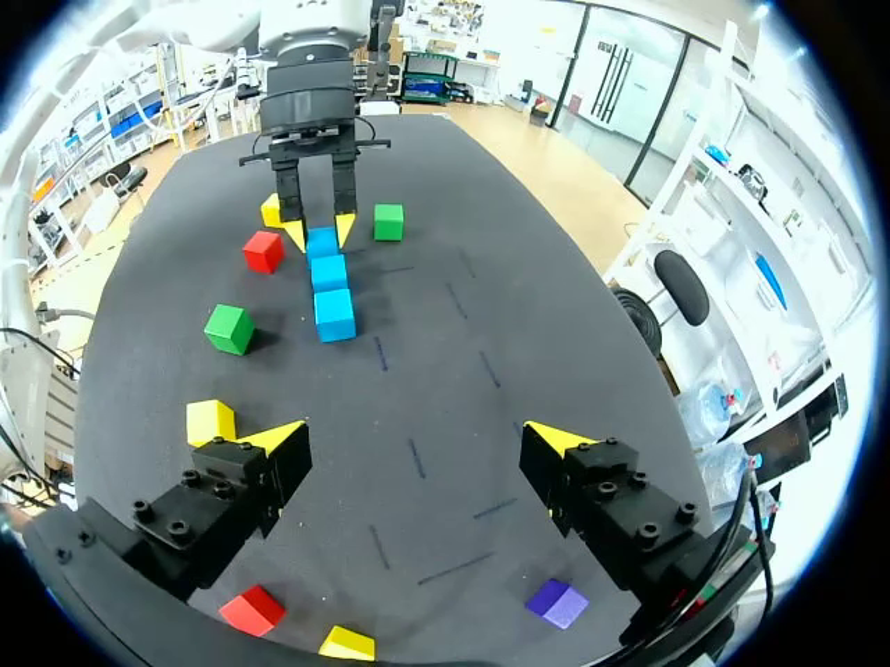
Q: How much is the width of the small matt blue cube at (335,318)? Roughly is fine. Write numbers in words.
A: three centimetres
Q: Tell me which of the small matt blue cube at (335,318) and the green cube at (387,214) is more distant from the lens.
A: the green cube
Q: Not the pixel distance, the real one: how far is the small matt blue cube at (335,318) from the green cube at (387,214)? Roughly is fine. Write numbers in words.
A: fourteen centimetres
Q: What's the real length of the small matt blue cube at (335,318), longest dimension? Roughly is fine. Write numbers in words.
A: four centimetres
